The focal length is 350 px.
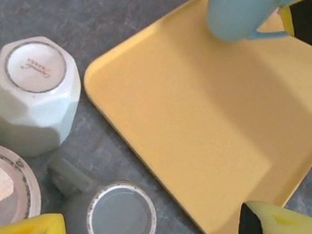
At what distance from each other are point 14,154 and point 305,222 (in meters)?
0.205

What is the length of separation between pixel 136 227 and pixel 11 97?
0.434 feet

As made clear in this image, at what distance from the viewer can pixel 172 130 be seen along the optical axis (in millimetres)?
411

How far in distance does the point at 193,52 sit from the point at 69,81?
0.233 meters

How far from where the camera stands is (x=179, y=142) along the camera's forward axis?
0.409m

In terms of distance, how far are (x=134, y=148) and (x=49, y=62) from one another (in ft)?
0.475

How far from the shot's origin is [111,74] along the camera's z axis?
0.410 metres

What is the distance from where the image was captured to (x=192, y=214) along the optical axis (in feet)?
1.238

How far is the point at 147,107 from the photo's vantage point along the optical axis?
411 mm

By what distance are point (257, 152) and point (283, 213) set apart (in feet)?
1.227

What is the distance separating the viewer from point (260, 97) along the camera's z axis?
47.6 cm

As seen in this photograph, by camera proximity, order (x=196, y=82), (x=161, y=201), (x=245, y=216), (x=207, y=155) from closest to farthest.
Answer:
(x=245, y=216) < (x=161, y=201) < (x=207, y=155) < (x=196, y=82)

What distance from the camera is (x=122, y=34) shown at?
17.29 inches

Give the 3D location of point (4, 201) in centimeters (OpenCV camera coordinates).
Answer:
(-9.5, 5.3, 22.1)

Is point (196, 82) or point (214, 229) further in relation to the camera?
point (196, 82)

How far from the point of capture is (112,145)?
382 millimetres

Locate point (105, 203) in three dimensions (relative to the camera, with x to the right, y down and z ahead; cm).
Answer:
(-3.7, 6.3, 25.8)

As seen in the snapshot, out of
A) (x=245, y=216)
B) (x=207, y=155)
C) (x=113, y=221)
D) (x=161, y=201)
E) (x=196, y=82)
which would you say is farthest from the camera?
(x=196, y=82)

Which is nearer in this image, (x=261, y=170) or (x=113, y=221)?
(x=113, y=221)

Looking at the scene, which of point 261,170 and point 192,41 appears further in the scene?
point 192,41

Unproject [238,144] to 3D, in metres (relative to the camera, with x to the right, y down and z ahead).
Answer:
(0.102, 0.033, 0.437)

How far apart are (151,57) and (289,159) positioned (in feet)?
0.722

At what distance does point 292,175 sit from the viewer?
44.7 centimetres
